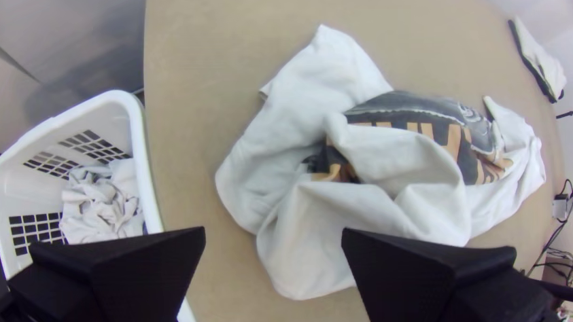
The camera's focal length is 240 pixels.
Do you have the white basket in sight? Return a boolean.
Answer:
true
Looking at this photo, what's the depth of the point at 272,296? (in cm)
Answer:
21.2
